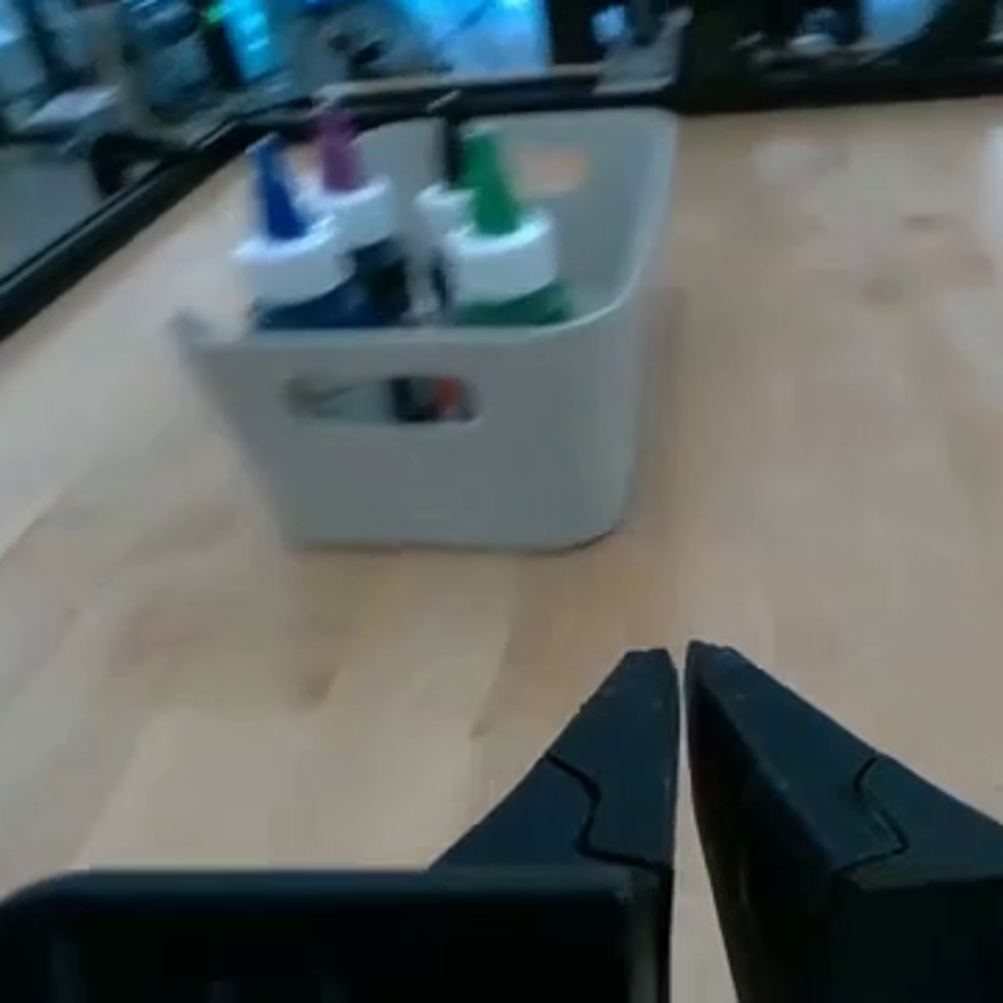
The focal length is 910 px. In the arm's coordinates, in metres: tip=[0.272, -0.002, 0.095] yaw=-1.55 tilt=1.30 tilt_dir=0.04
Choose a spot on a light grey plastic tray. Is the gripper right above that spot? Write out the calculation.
Light grey plastic tray: at (441, 433)
Going straight down, the gripper lands: below the picture
Error right in the picture: about -0.054 m
Error up in the picture: about 0.140 m
Picture right, in the arm's axes = (cos(yaw), sin(yaw)) = (cos(-1.55), sin(-1.55)) = (0.021, -1.000)
Picture up, in the arm's axes = (-sin(yaw), cos(yaw)) = (1.000, 0.021)
Move = error right * picture right + error up * picture up = -0.054 * (0.021, -1.000) + 0.140 * (1.000, 0.021) = (0.139, 0.057) m
New position = tip + move = (0.272, -0.002) + (0.139, 0.057) = (0.411, 0.055) m
Distance to move = sqrt(0.139^2 + 0.057^2) = 0.150 m
Lined up (within 0.02 m)? 0.150 >= 0.02, so no
